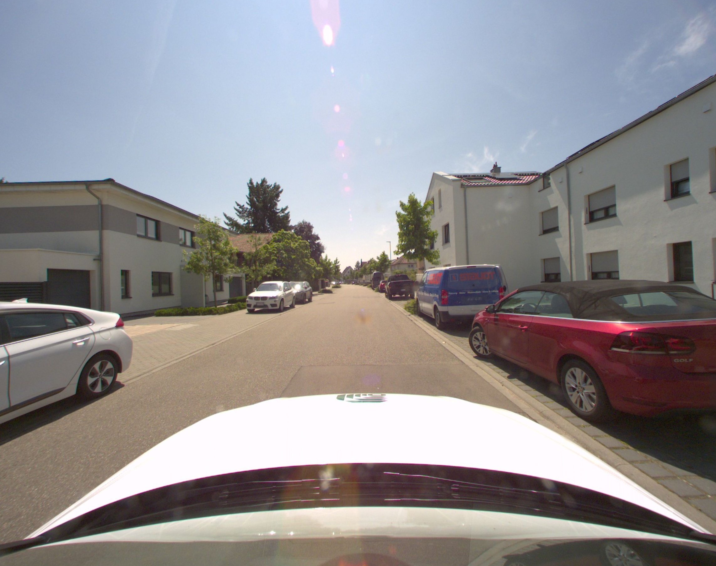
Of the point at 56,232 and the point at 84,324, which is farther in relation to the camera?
the point at 56,232

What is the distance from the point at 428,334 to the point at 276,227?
54203mm

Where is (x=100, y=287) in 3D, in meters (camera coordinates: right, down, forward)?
(-12.24, 0.22, 14.42)

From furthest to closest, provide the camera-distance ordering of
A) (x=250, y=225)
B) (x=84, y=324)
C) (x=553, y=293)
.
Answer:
(x=250, y=225) → (x=84, y=324) → (x=553, y=293)

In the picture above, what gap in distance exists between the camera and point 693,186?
1025 cm

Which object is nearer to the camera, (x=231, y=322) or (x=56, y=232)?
(x=231, y=322)

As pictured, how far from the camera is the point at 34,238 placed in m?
14.4

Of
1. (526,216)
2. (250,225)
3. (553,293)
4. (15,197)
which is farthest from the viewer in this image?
(250,225)

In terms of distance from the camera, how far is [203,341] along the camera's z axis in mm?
8571

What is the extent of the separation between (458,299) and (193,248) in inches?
806

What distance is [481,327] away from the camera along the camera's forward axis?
223 inches

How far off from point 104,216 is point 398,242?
1410 cm

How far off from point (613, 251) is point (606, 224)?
1.27 meters

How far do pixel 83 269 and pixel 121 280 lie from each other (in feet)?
5.88

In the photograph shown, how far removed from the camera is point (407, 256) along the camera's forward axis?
564 inches

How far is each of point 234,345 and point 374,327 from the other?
4091mm

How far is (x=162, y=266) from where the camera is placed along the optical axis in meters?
18.5

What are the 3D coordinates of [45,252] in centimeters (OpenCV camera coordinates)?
(-1234, -117, 1196)

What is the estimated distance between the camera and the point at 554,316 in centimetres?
377

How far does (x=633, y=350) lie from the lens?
2795 millimetres

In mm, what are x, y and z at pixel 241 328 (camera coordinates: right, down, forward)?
(-4155, 1603, 10861)

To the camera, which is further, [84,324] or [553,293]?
[84,324]

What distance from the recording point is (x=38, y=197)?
14.4 m
